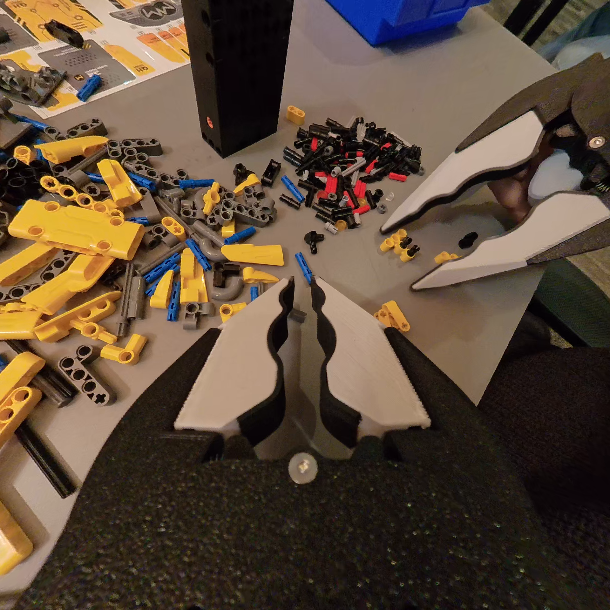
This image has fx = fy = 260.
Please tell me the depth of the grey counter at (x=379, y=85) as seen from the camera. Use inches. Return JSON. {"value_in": 10.5}
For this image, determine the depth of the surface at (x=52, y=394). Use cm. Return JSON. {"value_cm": 12.0}
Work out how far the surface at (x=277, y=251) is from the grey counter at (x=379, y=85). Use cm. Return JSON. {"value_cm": 23.8}
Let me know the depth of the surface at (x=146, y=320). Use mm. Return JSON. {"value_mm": 145}
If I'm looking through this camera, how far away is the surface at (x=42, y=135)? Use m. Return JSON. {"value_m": 0.165}
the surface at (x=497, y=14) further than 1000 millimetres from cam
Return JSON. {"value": true}
